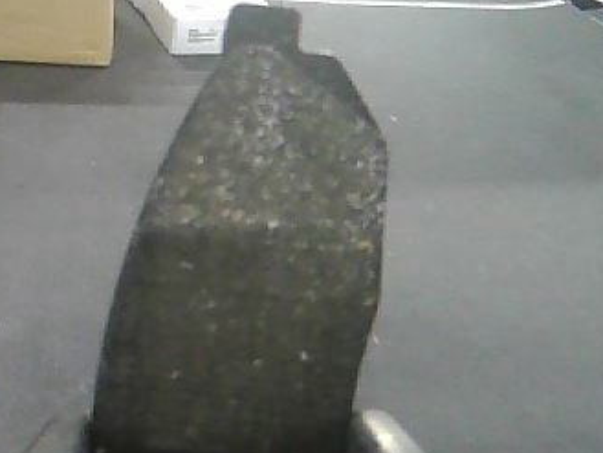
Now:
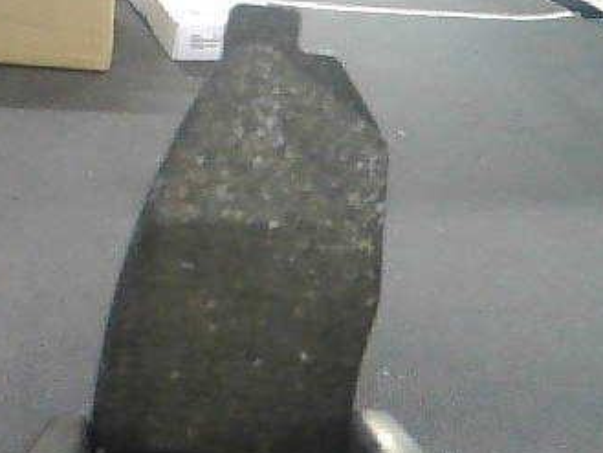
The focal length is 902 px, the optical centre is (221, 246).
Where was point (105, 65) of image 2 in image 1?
[106, 60]
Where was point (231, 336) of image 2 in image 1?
moved
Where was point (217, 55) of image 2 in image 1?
[214, 50]
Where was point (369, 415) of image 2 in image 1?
on the gripper
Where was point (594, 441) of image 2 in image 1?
[574, 398]
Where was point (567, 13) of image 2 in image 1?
[558, 1]
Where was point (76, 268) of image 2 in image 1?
[80, 250]
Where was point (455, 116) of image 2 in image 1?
[447, 102]
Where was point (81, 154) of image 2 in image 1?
[84, 145]
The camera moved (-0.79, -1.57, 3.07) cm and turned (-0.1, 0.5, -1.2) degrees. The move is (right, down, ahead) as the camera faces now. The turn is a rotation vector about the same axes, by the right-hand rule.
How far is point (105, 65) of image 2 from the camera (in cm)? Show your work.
Same point in image 1: (106, 60)
Lens distortion: small
With the camera's turn undone = (106, 60) rotated by (0.1, -0.5, 1.2) degrees = (102, 56)
Parallax in y = 56 - 65 = -9 px, too small to triangulate
Estimated depth ≈ 96.5 cm
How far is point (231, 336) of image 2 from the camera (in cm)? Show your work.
Same point in image 1: it moved, so can't triangulate
Estimated depth ≈ 11.6 cm
